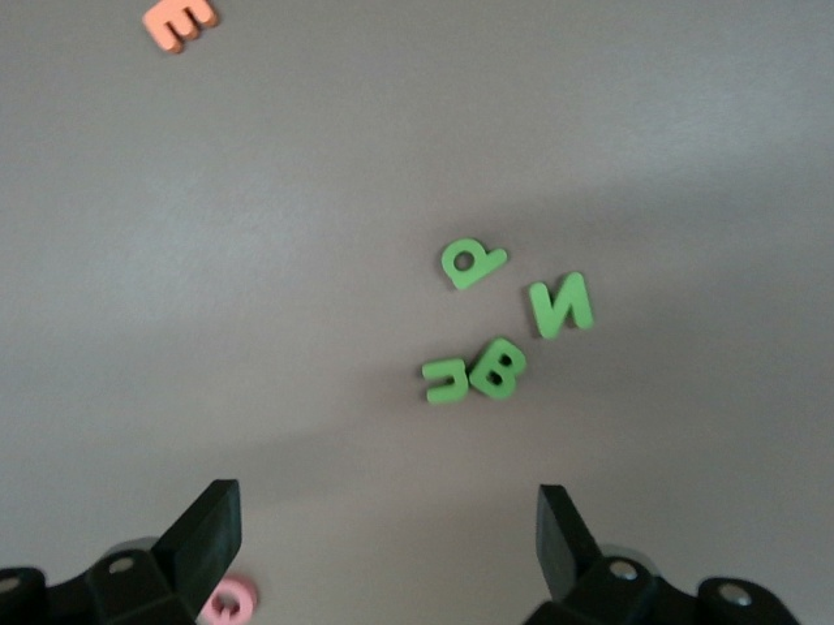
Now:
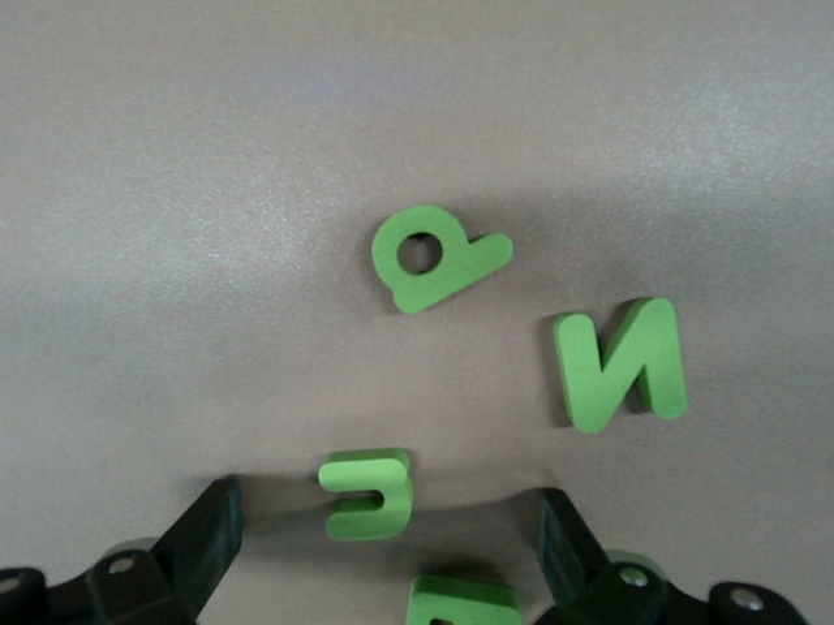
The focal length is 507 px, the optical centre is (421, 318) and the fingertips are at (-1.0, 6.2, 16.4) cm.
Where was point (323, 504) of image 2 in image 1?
[422, 388]
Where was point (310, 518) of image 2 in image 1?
[413, 396]
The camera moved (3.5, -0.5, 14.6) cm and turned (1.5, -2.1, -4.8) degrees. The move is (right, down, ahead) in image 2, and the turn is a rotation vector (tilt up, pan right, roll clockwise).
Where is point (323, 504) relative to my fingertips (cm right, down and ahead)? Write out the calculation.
In image 1: (422, 388)
Lens distortion: small
With the camera's turn undone = (422, 388) rotated by (-1.5, 2.1, 4.8) degrees = (434, 402)
Shift in x = 434 − 323 = 111 px
Pixels from centre = 434 − 421 = 13 px
Depth = (focal length × move right − pixels from centre × move ahead) ÷ shift = (507 × 3.5 − 13 × 14.6) ÷ 111 = (1774.5 − 189.8) ÷ 111 = 1584.7 ÷ 111 = 14.3 cm
Right of the camera = (x − centre x) × depth ÷ focal length = (323 − 421) × 14.3 ÷ 507 = -2.8 cm
Down from the camera = (y − centre y) × depth ÷ focal length = (504 − 318) × 14.3 ÷ 507 = 5.2 cm
Offset = (right, down, depth) − fingertips = (-2.8, 5.2, 14.3) − (-1.0, 6.2, 16.4) = (-1.8, -1.0, -2.1) cm
Between the fingers? maybe
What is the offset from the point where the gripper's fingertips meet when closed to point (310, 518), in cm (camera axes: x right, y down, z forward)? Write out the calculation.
In image 1: (413, 396)
Lens distortion: small
With the camera's turn undone = (413, 396) rotated by (-1.5, 2.1, 4.8) degrees = (424, 409)
Shift in x = 424 − 310 = 114 px
Pixels from centre = 424 − 421 = 3 px
Depth = (focal length × move right − pixels from centre × move ahead) ÷ shift = (507 × 3.5 − 3 × 14.6) ÷ 114 = (1774.5 − 43.8) ÷ 114 = 1730.7 ÷ 114 = 15.2 cm
Right of the camera = (x − centre x) × depth ÷ focal length = (310 − 421) × 15.2 ÷ 507 = -3.3 cm
Down from the camera = (y − centre y) × depth ÷ focal length = (518 − 318) × 15.2 ÷ 507 = 6.0 cm
Offset = (right, down, depth) − fingertips = (-3.3, 6.0, 15.2) − (-1.0, 6.2, 16.4) = (-2.3, -0.2, -1.2) cm
Between the fingers? maybe
